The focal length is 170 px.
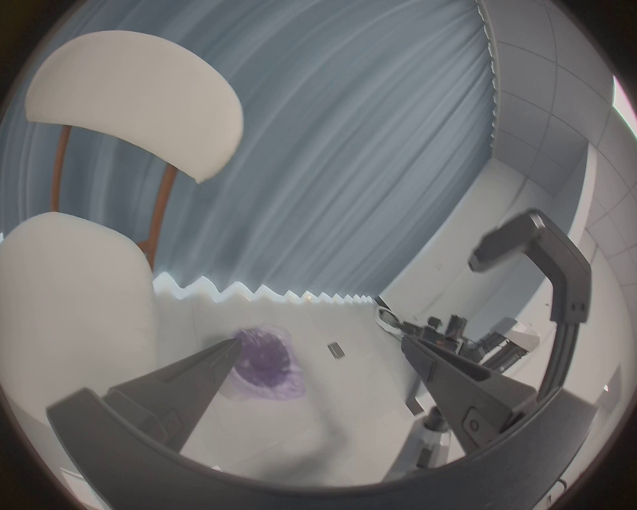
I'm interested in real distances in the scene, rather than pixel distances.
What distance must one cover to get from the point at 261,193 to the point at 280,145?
196mm

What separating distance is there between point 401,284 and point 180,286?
227.5 centimetres

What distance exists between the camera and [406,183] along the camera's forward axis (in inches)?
38.94

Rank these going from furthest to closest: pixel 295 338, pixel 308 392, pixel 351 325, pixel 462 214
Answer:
pixel 462 214
pixel 351 325
pixel 295 338
pixel 308 392

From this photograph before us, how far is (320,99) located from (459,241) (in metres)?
2.147

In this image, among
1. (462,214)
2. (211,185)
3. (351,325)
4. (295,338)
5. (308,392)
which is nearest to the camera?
(211,185)

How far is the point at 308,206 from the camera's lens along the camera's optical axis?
783 mm

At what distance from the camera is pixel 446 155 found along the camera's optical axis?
0.989 m

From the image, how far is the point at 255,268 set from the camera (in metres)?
0.903

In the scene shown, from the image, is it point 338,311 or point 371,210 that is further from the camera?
point 338,311

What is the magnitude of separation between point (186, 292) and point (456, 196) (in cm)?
247.9

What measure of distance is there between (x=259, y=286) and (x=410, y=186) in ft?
3.750

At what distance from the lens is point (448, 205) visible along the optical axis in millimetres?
1557

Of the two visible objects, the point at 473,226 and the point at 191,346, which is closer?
the point at 191,346

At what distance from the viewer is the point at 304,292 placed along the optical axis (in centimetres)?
124.7

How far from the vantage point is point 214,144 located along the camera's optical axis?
20.7 centimetres

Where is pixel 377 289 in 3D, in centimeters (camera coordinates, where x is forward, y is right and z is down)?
(206.3, 72.9, 42.6)

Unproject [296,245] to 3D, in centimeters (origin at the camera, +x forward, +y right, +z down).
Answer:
(90.8, -11.5, -5.5)

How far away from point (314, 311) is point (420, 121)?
4.675 ft

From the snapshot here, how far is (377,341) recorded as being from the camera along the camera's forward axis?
146.6cm

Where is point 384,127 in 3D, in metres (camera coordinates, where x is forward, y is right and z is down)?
(0.648, 0.302, -0.587)

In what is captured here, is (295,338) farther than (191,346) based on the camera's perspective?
Yes

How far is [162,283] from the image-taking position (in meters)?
0.619
